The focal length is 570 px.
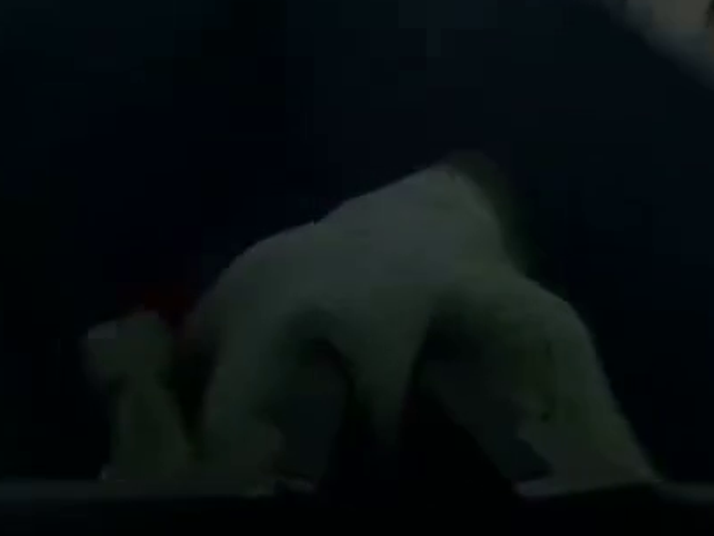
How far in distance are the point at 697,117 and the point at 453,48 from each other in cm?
9.9

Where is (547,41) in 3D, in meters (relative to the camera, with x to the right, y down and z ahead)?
(0.071, -0.085, 0.217)

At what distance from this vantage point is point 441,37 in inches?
9.75

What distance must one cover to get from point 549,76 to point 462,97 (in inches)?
1.65

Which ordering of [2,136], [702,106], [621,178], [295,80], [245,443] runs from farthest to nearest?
1. [295,80]
2. [2,136]
3. [621,178]
4. [702,106]
5. [245,443]

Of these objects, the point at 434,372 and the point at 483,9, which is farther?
the point at 483,9

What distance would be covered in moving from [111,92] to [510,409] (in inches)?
10.93

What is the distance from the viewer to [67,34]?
0.259 m

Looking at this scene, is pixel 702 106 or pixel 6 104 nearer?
pixel 702 106

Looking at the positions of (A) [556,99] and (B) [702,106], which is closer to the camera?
(B) [702,106]

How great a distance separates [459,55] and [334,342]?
188mm

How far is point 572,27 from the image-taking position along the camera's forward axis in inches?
8.18

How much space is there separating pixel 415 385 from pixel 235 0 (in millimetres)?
265

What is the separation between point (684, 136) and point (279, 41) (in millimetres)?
211

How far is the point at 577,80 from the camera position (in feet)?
0.709

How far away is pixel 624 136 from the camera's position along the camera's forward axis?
0.699 ft

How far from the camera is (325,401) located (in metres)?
0.077

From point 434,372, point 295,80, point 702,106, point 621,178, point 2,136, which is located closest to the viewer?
point 434,372

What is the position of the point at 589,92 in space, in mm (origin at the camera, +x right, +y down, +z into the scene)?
(85, -65, 215)

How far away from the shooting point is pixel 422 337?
0.332 feet

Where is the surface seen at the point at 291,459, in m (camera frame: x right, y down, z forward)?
(-0.007, 0.021, 0.062)

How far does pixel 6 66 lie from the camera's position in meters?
0.249

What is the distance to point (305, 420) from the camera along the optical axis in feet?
0.233
